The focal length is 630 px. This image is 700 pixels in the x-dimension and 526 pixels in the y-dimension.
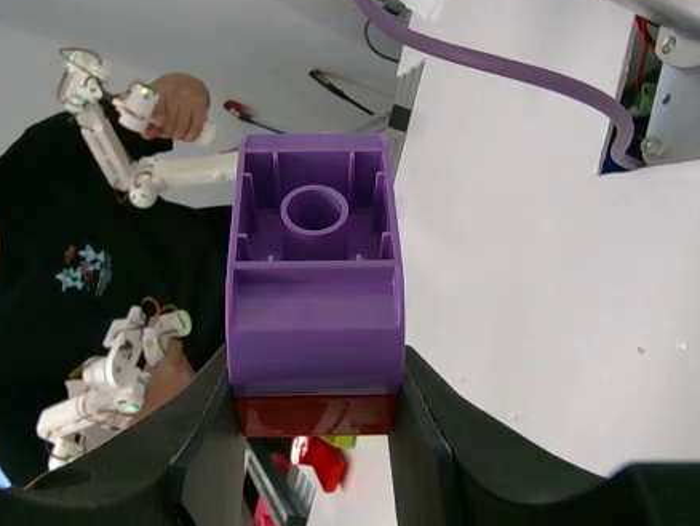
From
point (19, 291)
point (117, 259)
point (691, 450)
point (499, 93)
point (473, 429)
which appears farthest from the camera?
point (117, 259)

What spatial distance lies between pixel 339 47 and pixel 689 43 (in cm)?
146.0

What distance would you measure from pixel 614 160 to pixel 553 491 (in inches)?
15.23

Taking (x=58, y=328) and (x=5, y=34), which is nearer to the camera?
(x=58, y=328)

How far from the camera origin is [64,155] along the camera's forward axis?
1.021 meters

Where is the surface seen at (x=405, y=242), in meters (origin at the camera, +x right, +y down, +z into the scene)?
(0.061, -0.023, 0.711)

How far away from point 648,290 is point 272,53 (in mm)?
1642

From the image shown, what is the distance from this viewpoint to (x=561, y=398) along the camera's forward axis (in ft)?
1.315

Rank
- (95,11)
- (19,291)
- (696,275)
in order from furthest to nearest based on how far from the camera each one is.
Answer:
(95,11), (19,291), (696,275)

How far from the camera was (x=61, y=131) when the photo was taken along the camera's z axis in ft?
3.405

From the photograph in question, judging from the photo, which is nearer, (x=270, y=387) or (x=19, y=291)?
(x=270, y=387)

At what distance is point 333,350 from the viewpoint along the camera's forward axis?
113 millimetres

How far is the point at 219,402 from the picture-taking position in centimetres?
10.5

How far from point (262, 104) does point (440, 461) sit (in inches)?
85.06

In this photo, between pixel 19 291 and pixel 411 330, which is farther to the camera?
pixel 19 291

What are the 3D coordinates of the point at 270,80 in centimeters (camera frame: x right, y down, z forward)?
(-25.1, -57.6, 198.4)

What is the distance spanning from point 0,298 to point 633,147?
907 millimetres

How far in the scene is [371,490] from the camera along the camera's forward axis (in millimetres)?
618

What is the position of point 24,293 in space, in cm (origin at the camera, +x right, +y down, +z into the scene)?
(-50.3, 4.7, 95.2)

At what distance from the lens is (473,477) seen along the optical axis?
7.2 cm

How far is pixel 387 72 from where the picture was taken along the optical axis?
177.9 centimetres

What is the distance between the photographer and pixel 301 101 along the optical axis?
2.054 metres

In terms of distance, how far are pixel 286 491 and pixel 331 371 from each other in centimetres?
75.1
